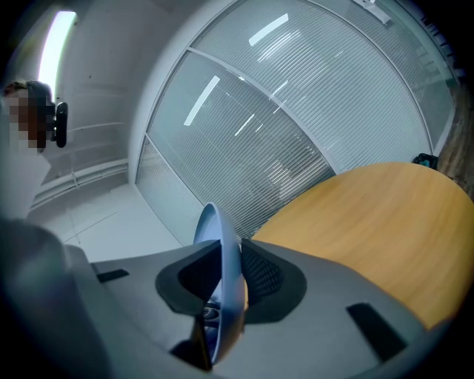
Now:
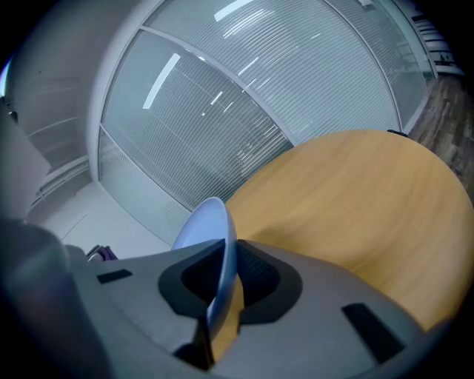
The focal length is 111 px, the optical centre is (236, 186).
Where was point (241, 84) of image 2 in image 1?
[277, 102]
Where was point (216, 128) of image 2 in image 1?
[255, 143]
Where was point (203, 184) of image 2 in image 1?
[237, 196]
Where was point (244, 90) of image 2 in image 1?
[279, 107]
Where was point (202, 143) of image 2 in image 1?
[241, 157]
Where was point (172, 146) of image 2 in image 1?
[210, 158]
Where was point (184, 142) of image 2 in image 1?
[222, 155]
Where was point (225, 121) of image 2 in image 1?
[264, 137]
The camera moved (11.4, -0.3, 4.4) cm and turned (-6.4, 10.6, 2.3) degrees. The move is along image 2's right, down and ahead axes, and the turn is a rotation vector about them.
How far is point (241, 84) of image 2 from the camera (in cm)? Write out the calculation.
In image 1: (277, 102)
Lens distortion: too large to triangulate
Estimated depth ≈ 52.6 cm
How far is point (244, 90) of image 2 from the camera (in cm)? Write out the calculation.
In image 1: (279, 107)
Lens distortion: too large to triangulate
Estimated depth ≈ 54.8 cm
